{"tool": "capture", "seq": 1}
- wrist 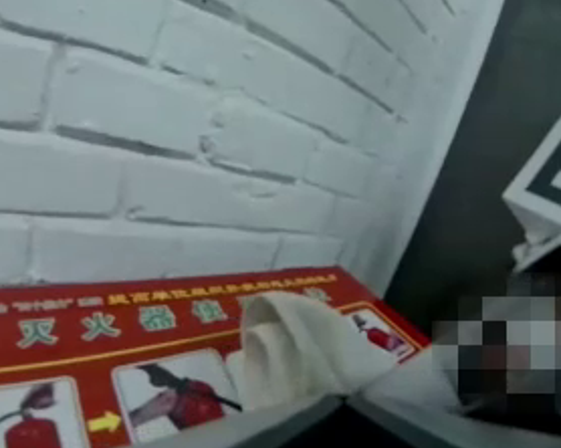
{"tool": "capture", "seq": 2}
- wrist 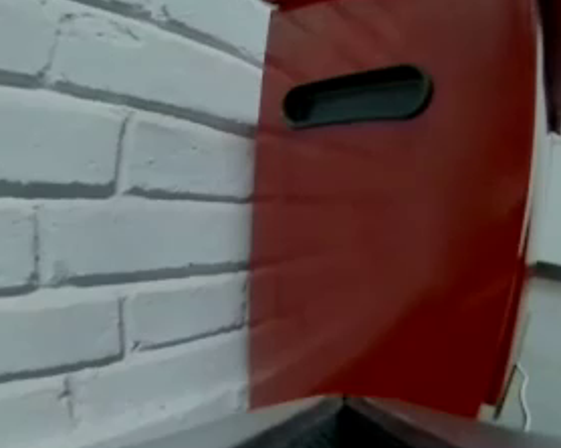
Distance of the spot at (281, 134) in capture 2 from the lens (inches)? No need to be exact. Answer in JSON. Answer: {"estimate_in": 8}
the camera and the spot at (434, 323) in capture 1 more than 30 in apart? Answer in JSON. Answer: {"estimate": false}
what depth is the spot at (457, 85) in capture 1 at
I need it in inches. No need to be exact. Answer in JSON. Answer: {"estimate_in": 16}
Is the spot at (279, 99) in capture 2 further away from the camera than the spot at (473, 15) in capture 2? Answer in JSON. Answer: {"estimate": true}
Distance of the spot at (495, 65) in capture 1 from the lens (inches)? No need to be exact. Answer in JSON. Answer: {"estimate_in": 15}
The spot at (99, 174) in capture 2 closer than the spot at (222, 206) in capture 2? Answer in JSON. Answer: {"estimate": true}
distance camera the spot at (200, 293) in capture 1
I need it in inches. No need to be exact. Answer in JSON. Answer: {"estimate_in": 9}
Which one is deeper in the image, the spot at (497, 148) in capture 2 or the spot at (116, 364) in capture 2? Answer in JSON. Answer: {"estimate": "spot at (116, 364) in capture 2"}
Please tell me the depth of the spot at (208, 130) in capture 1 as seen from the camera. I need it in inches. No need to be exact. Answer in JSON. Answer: {"estimate_in": 10}
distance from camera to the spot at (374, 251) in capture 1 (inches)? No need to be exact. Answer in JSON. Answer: {"estimate_in": 19}
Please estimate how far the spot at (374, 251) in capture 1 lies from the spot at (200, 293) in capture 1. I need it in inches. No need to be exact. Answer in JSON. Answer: {"estimate_in": 13}
